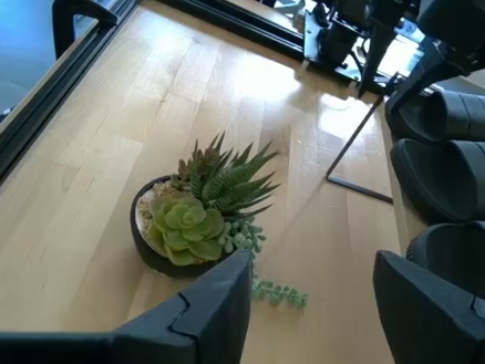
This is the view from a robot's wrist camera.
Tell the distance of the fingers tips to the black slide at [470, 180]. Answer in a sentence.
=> Measured at the fingertips, my distance to the black slide at [470, 180] is 226 mm.
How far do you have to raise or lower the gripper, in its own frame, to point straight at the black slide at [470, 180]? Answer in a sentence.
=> The up/down offset of the black slide at [470, 180] from the tool axis, in the tool frame, is 25 mm down.
